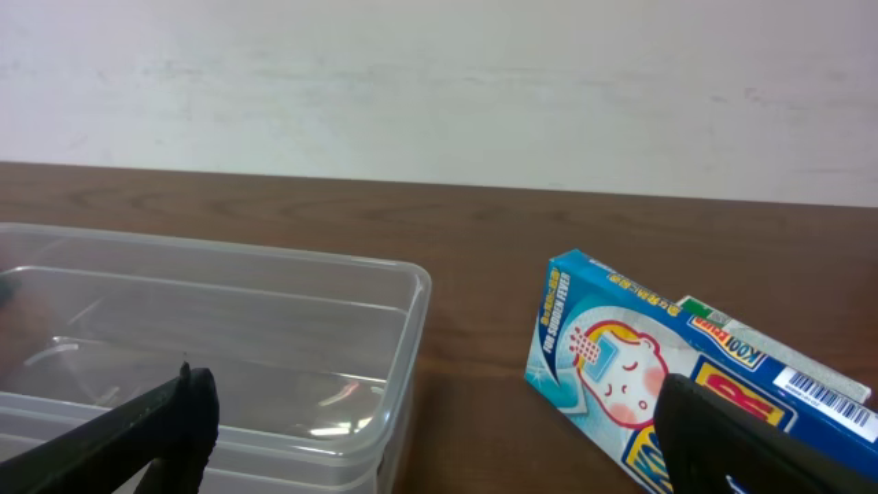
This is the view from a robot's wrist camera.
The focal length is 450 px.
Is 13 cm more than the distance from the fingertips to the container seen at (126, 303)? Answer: nope
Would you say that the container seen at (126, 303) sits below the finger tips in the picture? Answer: nope
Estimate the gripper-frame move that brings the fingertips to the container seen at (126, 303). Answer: 22.2 cm to the left, then 9.9 cm down, then 19.7 cm forward
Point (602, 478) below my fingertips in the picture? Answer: yep
